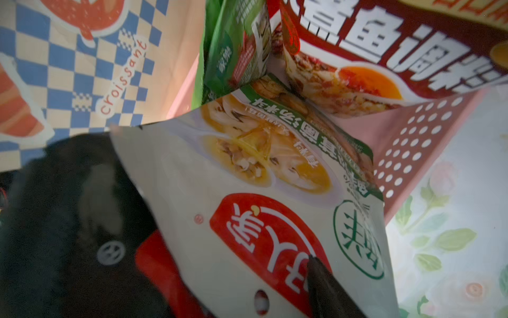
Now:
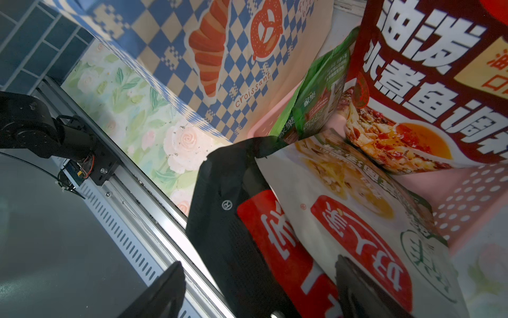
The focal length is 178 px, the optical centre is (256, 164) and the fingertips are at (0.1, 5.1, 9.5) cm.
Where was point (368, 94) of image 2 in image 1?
[297, 35]
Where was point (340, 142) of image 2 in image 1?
[278, 93]
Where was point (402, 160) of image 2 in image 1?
[352, 106]
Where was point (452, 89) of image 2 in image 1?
[394, 14]
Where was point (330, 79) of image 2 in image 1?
[245, 18]
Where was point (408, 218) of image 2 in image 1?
[346, 182]
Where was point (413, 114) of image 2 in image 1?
[353, 55]
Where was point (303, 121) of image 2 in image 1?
[230, 90]
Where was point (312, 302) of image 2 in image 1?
out of view
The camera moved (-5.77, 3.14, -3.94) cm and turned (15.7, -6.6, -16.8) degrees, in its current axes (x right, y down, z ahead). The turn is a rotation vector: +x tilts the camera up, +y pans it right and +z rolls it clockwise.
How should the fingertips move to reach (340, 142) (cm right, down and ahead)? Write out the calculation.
Same point in image 1: (278, 93)
Lens distortion: small
Without the rotation = (278, 93) rotated by (-15.7, 6.6, 16.8) degrees = (309, 155)
Disparity in x = 309 - 340 = -31 px
Pixels from centre = 309 - 256 = 53 px
Depth = (focal length * move right - pixels from centre * move ahead) / disparity = (178 * (-5.77) - 53 * (-3.94)) / (-31) = (-1027.06 - (-208.82)) / (-31) = -818.24 / (-31) = 26.4 cm
Right of the camera ≈ 12.5 cm
Down from the camera ≈ -3.1 cm
From the fingertips = (right, down, depth) - fingertips = (12.5, -3.1, 26.4) - (0.1, 5.1, 9.5) = (12.4, -8.2, 16.9) cm
Between the fingers? no
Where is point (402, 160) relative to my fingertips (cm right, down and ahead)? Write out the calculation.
Same point in image 1: (352, 106)
Lens distortion: small
Without the rotation = (352, 106) rotated by (-15.7, 6.6, 16.8) degrees = (383, 188)
Disparity in y = 188 - 160 = 28 px
Pixels from centre = 188 - 164 = 24 px
Depth = (focal length * move down - pixels from centre * move ahead) / disparity = (178 * 3.14 - 24 * (-3.94)) / 28 = (558.92 - (-94.56)) / 28 = 653.48 / 28 = 23.3 cm
Right of the camera = (x - centre x) * depth / focal length = (402 - 256) * 23.3 / 178 = 19.1 cm
Down from the camera = (y - centre y) * depth / focal length = (160 - 164) * 23.3 / 178 = -0.5 cm
From the fingertips = (right, down, depth) - fingertips = (19.1, -0.5, 23.3) - (0.1, 5.1, 9.5) = (19.0, -5.6, 13.8) cm
Between the fingers? no
